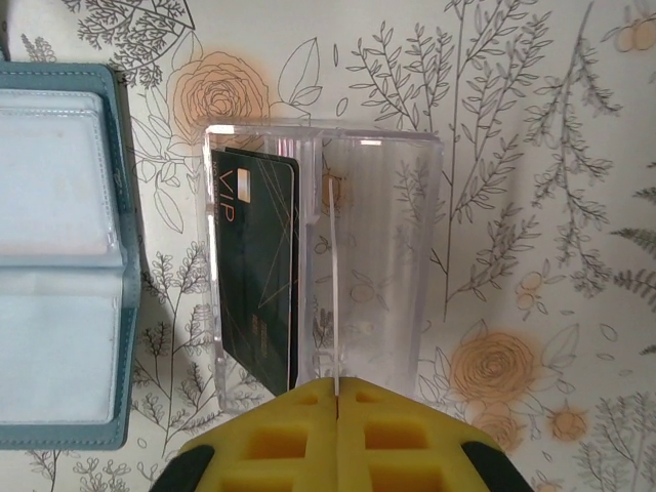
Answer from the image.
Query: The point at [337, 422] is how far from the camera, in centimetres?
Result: 7.0 centimetres
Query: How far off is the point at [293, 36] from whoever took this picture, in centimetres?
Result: 15.0 centimetres
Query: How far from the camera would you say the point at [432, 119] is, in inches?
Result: 6.3 inches
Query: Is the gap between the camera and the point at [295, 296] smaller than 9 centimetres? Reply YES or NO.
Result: NO
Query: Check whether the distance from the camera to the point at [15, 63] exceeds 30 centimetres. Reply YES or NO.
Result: NO
